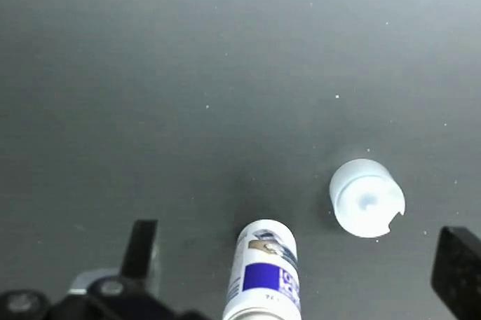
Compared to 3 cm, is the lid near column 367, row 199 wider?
yes
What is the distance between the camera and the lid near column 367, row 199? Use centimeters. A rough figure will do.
45
